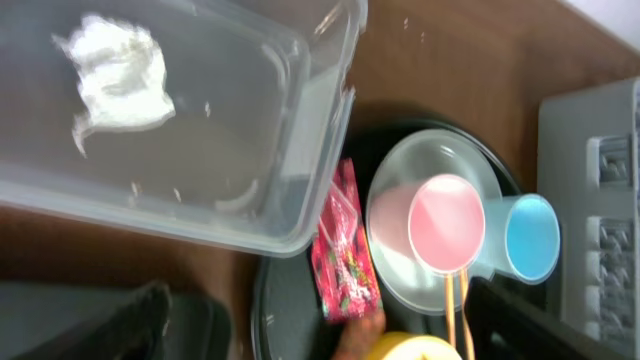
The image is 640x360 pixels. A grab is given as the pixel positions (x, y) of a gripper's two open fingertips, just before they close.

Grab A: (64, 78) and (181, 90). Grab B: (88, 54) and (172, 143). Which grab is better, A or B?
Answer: A

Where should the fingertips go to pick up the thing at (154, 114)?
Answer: [[65, 84], [179, 73]]

